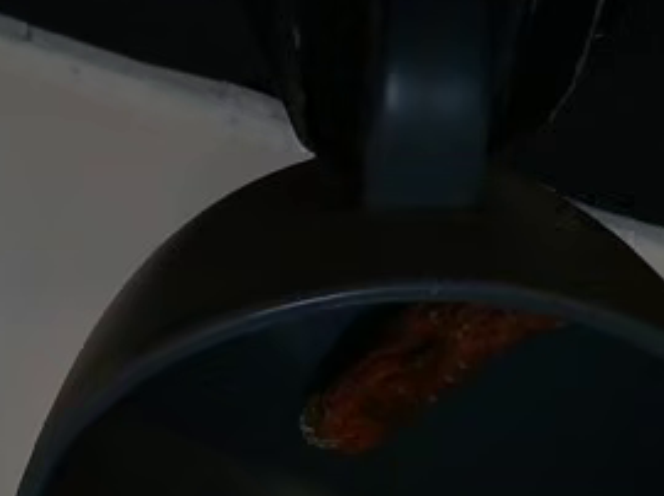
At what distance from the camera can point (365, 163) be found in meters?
0.08

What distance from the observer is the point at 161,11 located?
0.52 meters

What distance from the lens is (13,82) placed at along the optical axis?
0.50 meters

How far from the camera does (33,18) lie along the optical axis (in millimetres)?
510

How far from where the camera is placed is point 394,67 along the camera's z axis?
76mm

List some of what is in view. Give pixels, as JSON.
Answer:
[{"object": "dark bowl", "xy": [392, 492]}]

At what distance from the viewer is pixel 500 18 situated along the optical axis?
0.08 metres

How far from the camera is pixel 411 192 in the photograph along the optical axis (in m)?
0.08

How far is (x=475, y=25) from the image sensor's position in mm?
77
